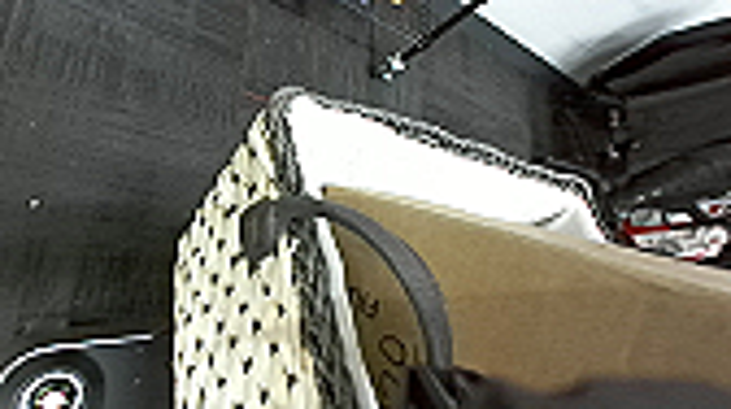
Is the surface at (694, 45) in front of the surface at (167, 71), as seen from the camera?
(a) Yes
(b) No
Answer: (b) No
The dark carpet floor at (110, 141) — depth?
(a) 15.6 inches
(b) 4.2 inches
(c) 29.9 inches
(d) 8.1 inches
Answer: (c) 29.9 inches
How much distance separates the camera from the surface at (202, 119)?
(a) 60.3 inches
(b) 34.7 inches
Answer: (b) 34.7 inches
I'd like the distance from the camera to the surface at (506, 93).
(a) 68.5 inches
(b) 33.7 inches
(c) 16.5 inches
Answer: (a) 68.5 inches
